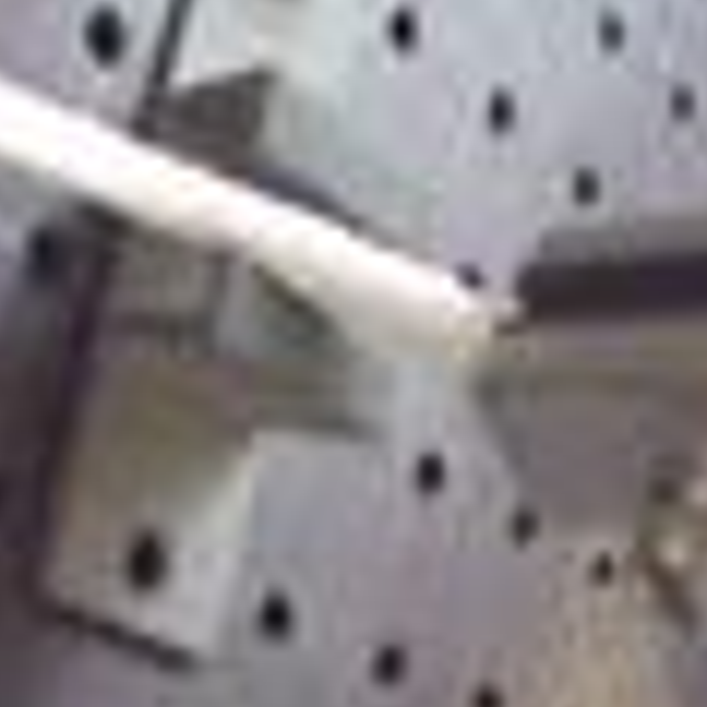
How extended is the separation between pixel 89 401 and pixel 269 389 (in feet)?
0.079

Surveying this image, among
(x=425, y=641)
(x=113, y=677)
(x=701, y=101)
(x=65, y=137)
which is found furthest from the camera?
(x=701, y=101)

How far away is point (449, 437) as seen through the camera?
0.699ft

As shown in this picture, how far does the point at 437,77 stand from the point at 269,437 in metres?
0.056

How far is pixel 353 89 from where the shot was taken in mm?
198

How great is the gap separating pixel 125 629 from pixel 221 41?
0.209ft

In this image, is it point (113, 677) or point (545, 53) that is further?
point (545, 53)

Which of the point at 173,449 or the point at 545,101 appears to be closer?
the point at 173,449

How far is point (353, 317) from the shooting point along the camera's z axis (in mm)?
197

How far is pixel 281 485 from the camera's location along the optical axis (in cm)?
19.0

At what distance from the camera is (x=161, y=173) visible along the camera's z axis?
148 mm

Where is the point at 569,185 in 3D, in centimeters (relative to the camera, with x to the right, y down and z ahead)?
(4.0, -2.4, 23.3)

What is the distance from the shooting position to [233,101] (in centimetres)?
15.8

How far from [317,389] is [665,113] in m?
0.123

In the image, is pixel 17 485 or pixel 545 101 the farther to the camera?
pixel 545 101

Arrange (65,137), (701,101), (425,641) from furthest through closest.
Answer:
(701,101)
(425,641)
(65,137)

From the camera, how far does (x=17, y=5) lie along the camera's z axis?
16.0 centimetres

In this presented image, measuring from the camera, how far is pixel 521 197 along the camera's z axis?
224mm

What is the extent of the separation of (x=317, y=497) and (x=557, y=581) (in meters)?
0.059

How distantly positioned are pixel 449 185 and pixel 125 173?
0.079m

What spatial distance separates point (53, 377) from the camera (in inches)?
6.50

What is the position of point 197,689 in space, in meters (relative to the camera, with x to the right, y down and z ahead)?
(-0.023, 0.037, 0.181)

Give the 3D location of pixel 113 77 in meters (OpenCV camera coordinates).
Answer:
(-0.033, -0.029, 0.171)
